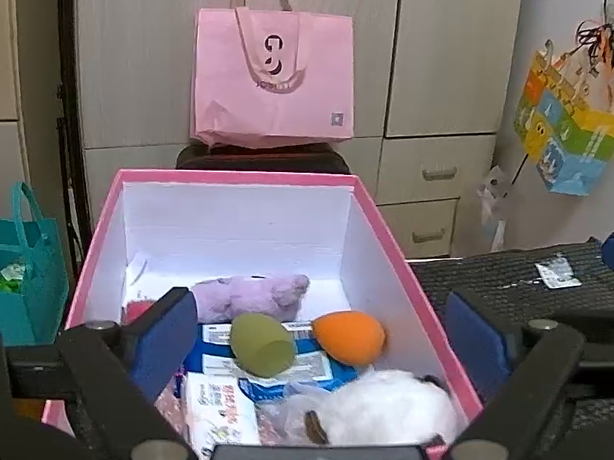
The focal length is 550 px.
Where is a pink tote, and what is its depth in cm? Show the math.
Location: (274, 76)
Opposite edges: (196, 40), (353, 43)
Apparent size = sqrt((353 - 196)^2 + (43 - 40)^2) = 157 px
Real size: about 31.3 cm
Distance = focal length * real size / apparent size = 550 * 31.3 / 157 = 109.6 cm
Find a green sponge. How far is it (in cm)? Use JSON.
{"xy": [262, 343], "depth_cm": 35.9}
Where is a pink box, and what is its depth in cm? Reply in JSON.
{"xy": [169, 228], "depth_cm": 45.7}
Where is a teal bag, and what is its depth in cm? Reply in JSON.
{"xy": [26, 317], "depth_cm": 86.5}
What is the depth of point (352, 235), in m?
0.46
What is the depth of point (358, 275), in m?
0.45
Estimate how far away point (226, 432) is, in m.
0.29
